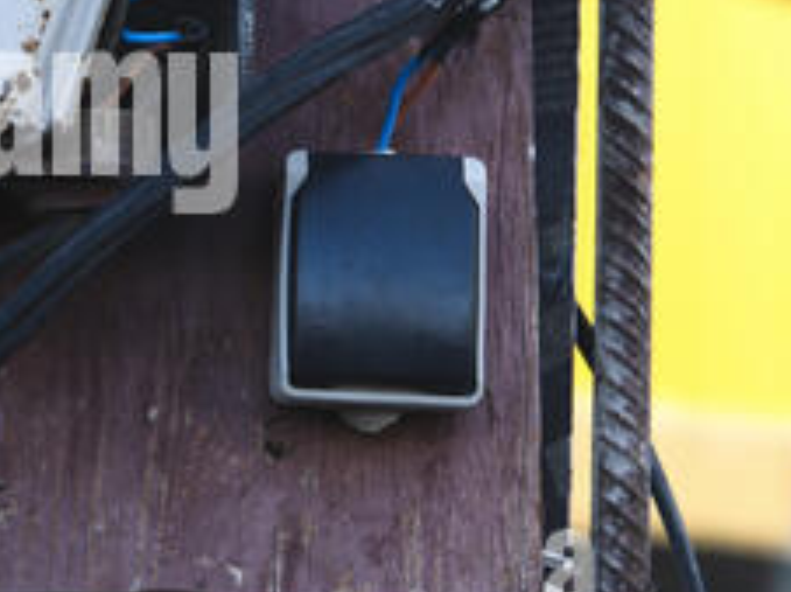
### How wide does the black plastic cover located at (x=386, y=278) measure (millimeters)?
Close to 59 millimeters.

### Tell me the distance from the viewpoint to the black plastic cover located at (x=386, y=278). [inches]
Estimated at 31.7 inches.

